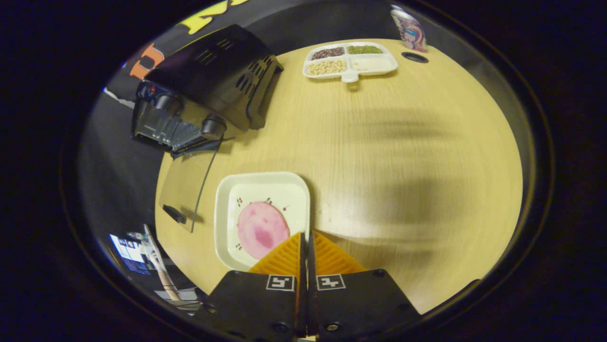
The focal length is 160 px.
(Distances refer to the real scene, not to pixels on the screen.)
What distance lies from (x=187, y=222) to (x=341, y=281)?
36.4 centimetres

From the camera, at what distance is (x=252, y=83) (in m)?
0.19

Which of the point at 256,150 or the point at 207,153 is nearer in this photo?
the point at 256,150

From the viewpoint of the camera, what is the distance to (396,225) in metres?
0.12

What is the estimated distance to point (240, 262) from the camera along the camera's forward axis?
17.1 centimetres

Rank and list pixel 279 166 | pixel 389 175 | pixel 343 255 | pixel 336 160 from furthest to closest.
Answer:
pixel 279 166 > pixel 336 160 > pixel 389 175 > pixel 343 255

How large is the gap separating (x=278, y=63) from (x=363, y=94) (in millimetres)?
222

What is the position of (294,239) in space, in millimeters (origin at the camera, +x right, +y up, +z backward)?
(-10, -68, -130)

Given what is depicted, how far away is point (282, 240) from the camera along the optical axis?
155 mm

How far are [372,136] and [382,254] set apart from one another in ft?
0.46

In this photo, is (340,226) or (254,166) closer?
(340,226)

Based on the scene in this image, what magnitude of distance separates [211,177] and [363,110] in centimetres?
27.8

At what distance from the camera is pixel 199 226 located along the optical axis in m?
0.24

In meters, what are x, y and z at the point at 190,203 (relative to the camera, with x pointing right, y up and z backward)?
(-0.256, -0.072, -0.267)

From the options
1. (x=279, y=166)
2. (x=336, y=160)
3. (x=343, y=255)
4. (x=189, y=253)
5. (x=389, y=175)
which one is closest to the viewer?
(x=343, y=255)

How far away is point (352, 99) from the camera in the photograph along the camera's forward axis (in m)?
0.17

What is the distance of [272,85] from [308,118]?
5.77 inches

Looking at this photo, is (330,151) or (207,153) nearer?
(330,151)

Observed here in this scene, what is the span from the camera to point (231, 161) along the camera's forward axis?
0.758 feet

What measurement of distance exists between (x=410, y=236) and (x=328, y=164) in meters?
0.12

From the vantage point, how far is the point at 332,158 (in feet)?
0.53

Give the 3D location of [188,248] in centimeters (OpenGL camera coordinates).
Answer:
(-29.3, -21.0, -25.1)

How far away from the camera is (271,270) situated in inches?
3.21
